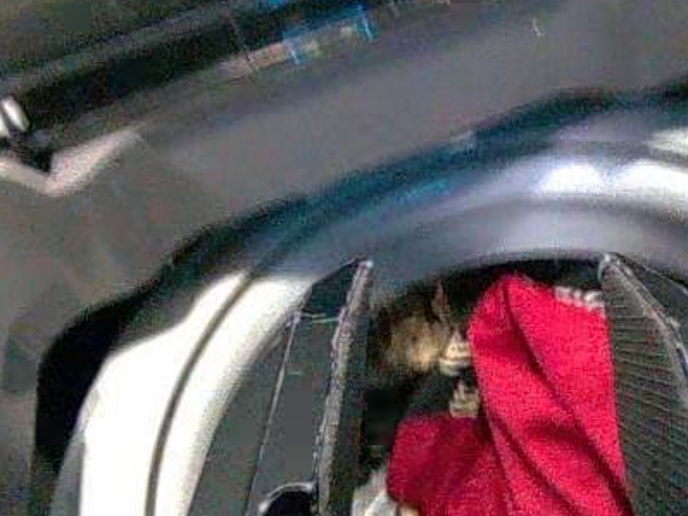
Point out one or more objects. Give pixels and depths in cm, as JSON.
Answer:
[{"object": "red garment", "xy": [550, 471], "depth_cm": 33.7}]

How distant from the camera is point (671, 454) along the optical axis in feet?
0.252

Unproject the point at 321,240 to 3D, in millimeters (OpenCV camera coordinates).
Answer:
(-13, -11, 424)

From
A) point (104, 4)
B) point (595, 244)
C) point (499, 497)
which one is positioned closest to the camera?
point (104, 4)

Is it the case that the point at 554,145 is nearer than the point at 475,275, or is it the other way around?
the point at 554,145

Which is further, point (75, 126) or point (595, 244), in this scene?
point (595, 244)

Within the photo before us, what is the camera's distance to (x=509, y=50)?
332mm

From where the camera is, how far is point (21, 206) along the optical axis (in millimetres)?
292

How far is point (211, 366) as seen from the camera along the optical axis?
388 millimetres

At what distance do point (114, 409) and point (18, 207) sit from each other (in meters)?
0.114

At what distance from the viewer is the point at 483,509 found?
0.380 m

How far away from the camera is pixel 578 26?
328mm

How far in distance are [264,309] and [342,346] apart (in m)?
0.333

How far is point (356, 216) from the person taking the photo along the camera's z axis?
16.71 inches

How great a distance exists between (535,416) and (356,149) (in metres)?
0.161

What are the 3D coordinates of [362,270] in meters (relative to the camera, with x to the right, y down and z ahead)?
(0.003, 0.002, 0.101)

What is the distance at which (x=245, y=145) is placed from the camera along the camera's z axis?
1.071ft

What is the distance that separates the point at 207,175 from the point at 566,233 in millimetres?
238
